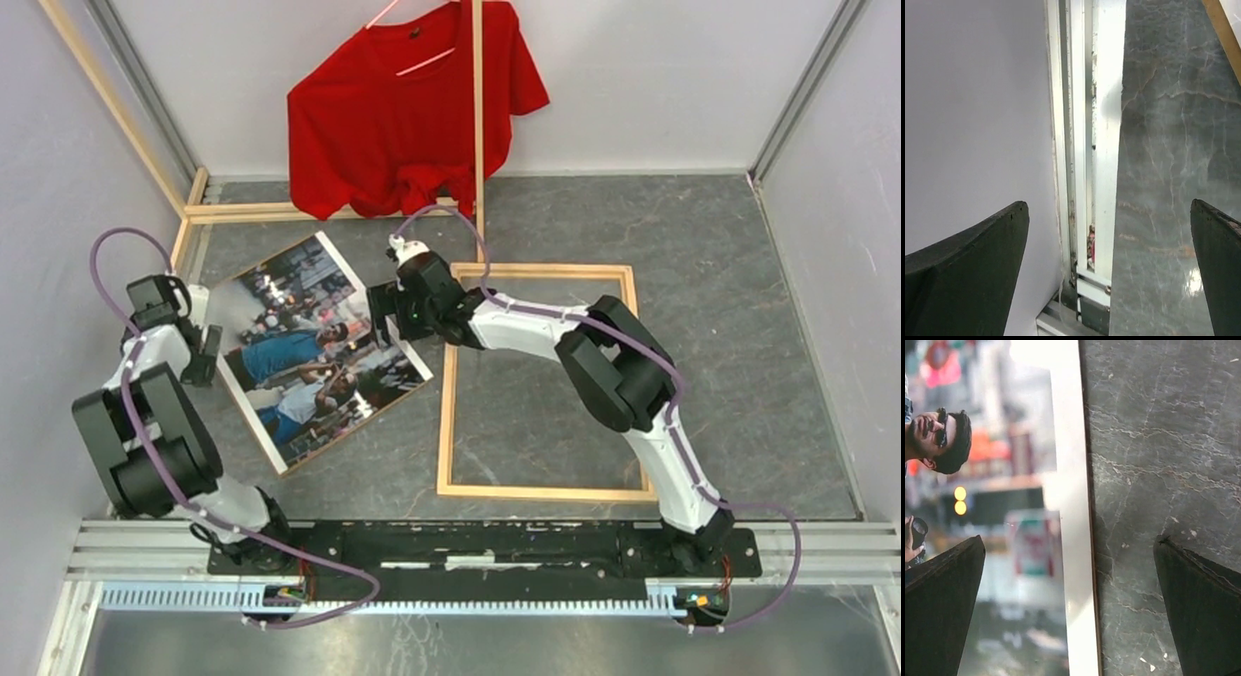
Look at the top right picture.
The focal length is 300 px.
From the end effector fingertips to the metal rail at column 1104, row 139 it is 59 mm.
